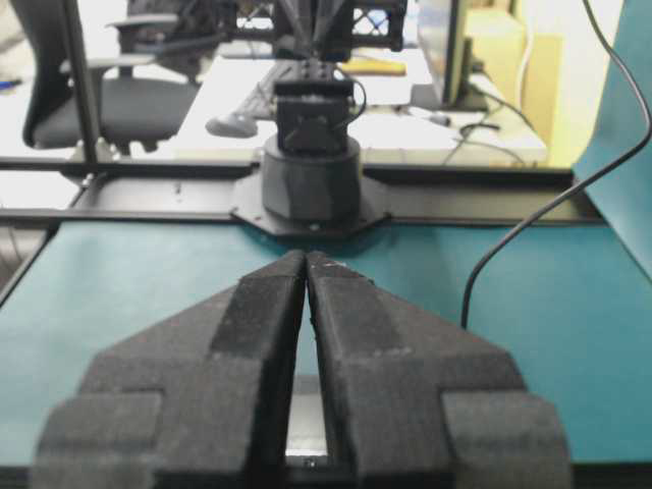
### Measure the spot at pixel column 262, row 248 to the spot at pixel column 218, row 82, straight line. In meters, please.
About 0.69 m.

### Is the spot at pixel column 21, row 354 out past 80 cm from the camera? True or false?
False.

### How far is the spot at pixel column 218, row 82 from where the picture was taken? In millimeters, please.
About 1337 mm.

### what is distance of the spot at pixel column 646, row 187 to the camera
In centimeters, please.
About 69 cm.

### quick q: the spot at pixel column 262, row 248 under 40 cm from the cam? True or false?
False.

